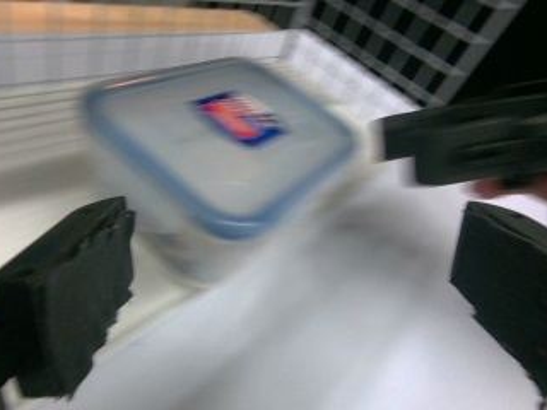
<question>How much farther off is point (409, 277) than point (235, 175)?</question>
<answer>~0.099 m</answer>
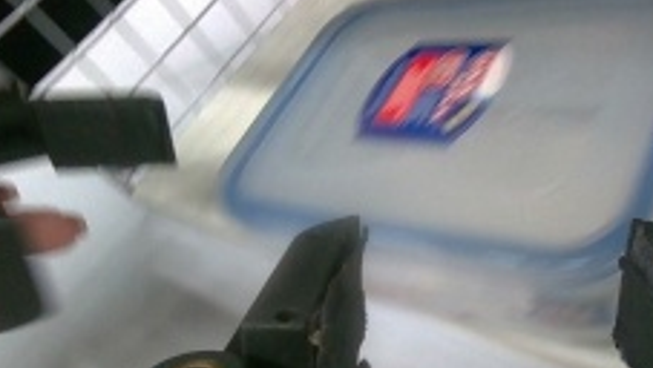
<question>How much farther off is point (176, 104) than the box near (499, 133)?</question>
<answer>~0.242 m</answer>
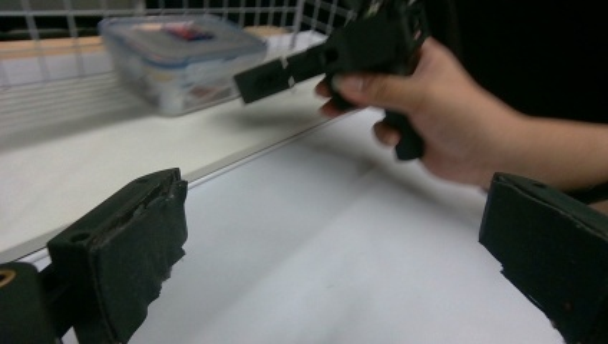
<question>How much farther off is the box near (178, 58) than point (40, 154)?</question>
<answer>~0.036 m</answer>
